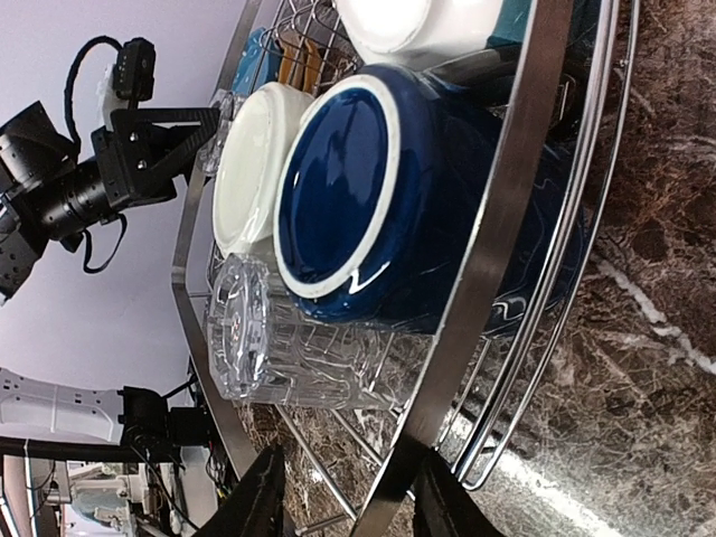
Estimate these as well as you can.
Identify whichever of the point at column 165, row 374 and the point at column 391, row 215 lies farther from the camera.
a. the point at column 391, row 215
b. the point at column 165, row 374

b

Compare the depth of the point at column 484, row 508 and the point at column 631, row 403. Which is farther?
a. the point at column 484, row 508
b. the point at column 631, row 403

a

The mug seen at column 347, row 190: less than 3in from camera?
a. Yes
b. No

b

